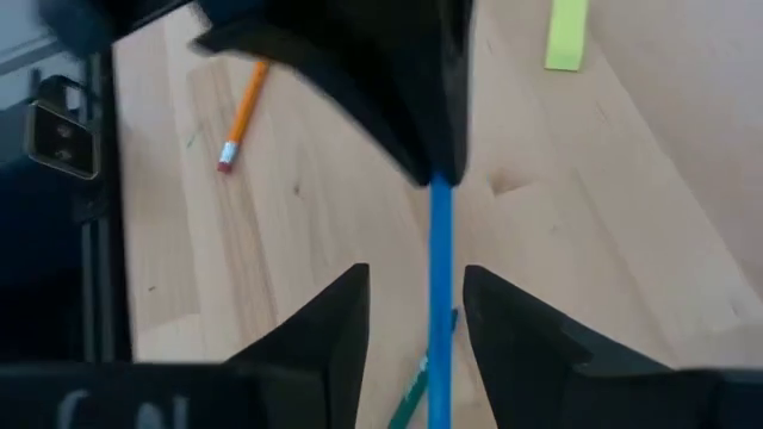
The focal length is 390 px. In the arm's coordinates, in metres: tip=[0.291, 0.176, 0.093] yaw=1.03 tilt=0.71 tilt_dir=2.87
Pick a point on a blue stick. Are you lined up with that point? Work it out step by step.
Blue stick: at (441, 201)
Where the gripper would land if it went straight down: (428, 289)
Gap right in the picture ≈ 0.006 m
Gap up in the picture ≈ 0.028 m
Picture right, in the arm's axes = (cos(yaw), sin(yaw)) = (cos(1.03), sin(1.03)) = (0.515, 0.857)
Picture up, in the arm's axes = (-sin(yaw), cos(yaw)) = (-0.857, 0.515)
Move = gap right × picture right + gap up × picture up = 0.006 × (0.515, 0.857) + 0.028 × (-0.857, 0.515) = (-0.021, 0.020) m
New position = tip + move = (0.291, 0.176) + (-0.021, 0.020) = (0.270, 0.196) m
Distance to move = √((-0.021)² + 0.020²) = 0.029 m
Lined up (within 0.02 m)? 0.029 ≥ 0.02, so no
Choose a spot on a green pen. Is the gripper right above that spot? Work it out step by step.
Green pen: at (409, 403)
Where the gripper would land if it went straight down: (428, 289)
Gap right in the picture ≈ -0.021 m
Gap up in the picture ≈ -0.047 m
Picture right, in the arm's axes = (cos(yaw), sin(yaw)) = (cos(1.03), sin(1.03)) = (0.515, 0.857)
Picture up, in the arm's axes = (-sin(yaw), cos(yaw)) = (-0.857, 0.515)
Move = gap right × picture right + gap up × picture up = -0.021 × (0.515, 0.857) + (-0.047) × (-0.857, 0.515) = (0.029, -0.042) m
New position = tip + move = (0.291, 0.176) + (0.029, -0.042) = (0.320, 0.134) m
Distance to move = √(0.029² + (-0.042)²) = 0.051 m
Lined up (within 0.02 m)? 0.051 ≥ 0.02, so no
